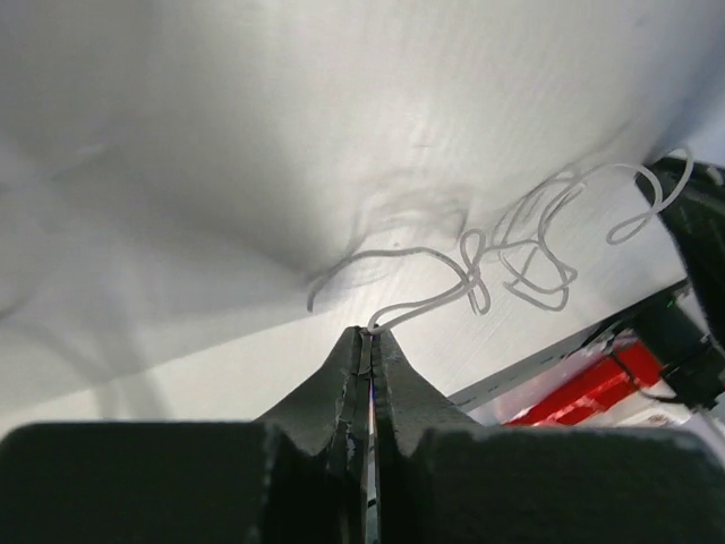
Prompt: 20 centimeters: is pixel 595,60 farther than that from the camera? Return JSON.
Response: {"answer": false}

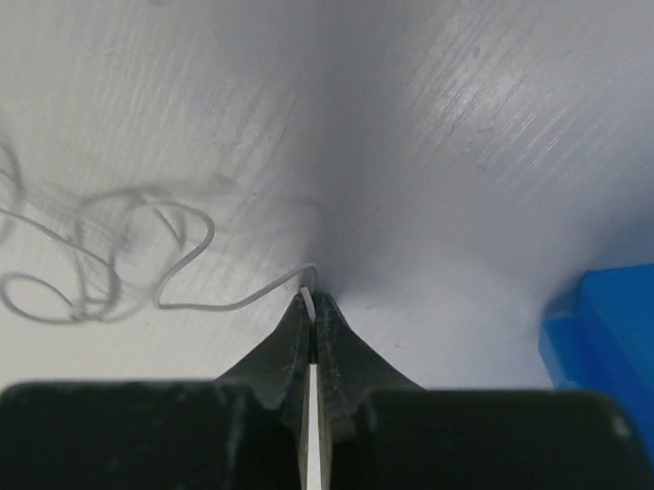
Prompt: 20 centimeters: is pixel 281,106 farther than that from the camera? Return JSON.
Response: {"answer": false}

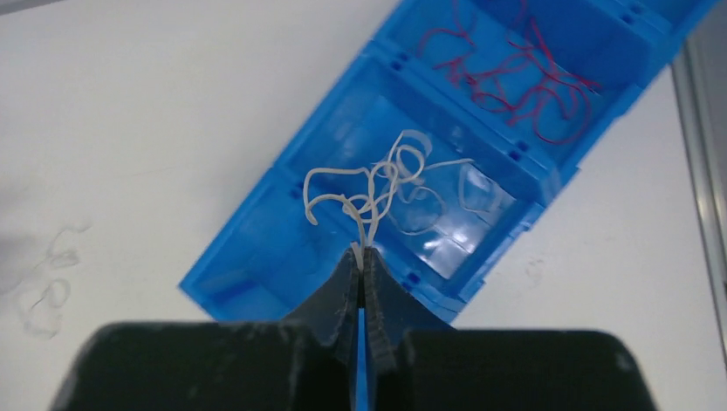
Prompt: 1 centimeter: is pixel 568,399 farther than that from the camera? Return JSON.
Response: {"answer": true}

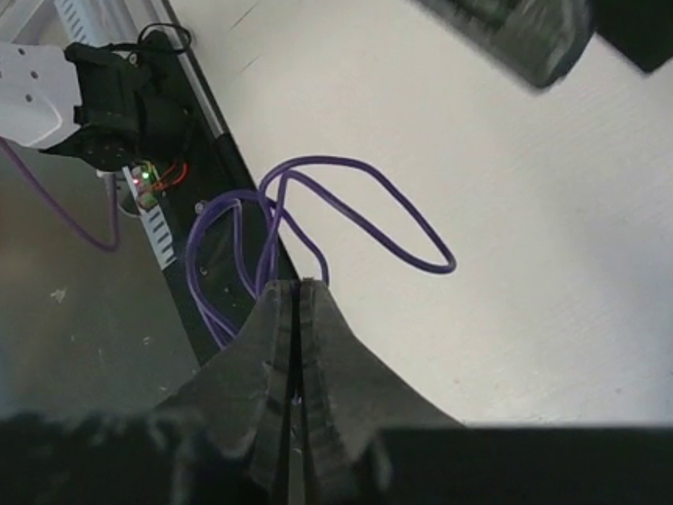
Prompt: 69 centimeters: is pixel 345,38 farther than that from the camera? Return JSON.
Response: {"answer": false}

